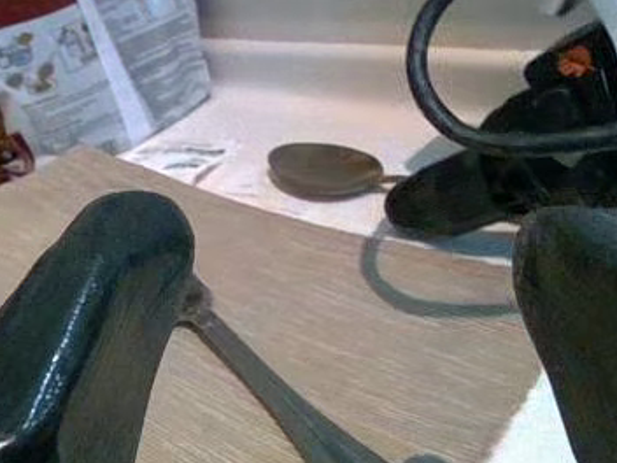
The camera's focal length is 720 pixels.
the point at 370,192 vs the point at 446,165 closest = the point at 446,165
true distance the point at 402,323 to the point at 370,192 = 100 mm
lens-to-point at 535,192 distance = 239 mm
